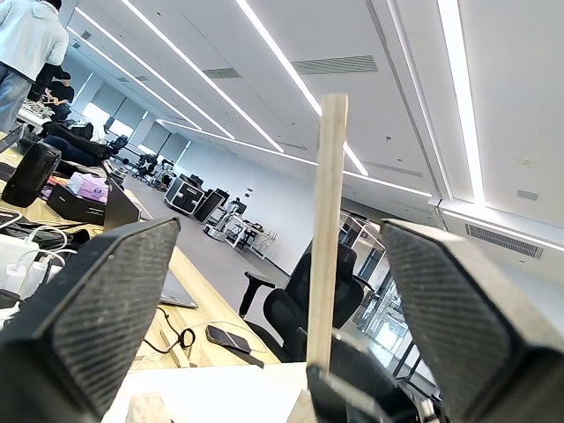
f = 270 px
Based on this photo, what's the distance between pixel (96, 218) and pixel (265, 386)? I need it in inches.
34.8 inches
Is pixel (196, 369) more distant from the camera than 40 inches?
nope
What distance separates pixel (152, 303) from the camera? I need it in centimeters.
7.8 centimeters
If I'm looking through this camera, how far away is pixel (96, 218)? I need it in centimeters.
104.7 centimeters
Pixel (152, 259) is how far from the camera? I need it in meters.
0.077 meters
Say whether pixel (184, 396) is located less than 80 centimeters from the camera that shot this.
yep
